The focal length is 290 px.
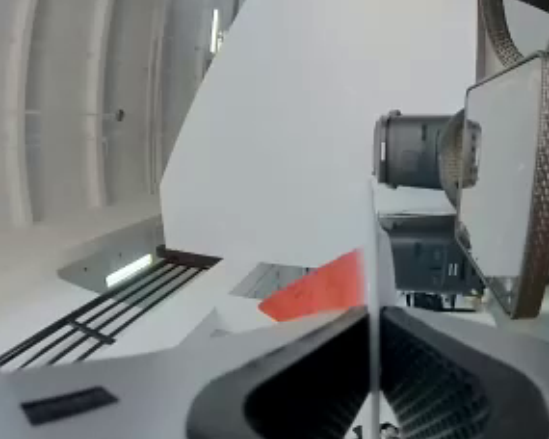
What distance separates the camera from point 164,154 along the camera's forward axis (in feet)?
21.379

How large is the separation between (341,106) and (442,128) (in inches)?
44.26

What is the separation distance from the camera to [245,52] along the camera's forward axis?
2770 mm

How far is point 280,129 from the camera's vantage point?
2833 millimetres

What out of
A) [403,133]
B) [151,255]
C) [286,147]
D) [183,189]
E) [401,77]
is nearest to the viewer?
[403,133]

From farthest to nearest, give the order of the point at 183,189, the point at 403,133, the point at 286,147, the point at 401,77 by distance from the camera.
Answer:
1. the point at 183,189
2. the point at 286,147
3. the point at 401,77
4. the point at 403,133

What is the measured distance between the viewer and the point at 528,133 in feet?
1.351

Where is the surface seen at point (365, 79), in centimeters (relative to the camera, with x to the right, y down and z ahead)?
(78.9, -130.3, 241.8)

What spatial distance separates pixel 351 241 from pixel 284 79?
5.742 feet

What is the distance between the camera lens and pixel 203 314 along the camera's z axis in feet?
8.196

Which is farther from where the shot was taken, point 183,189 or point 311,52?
point 183,189

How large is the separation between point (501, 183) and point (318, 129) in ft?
7.438

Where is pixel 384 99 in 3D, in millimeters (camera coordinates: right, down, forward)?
(975, -1114, 2402)

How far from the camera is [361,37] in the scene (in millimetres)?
2324

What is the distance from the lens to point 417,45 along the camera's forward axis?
2.155 m

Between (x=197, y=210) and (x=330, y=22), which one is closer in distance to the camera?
(x=330, y=22)

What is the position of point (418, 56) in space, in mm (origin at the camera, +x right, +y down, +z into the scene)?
(1269, -1512, 2179)

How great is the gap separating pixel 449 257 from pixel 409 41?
2.011 metres

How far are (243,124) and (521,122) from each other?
275.9 cm

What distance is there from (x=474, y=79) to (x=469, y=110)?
6.125ft

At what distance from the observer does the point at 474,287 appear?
1.825m

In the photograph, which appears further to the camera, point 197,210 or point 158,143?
point 158,143

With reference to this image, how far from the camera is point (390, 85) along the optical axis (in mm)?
2349
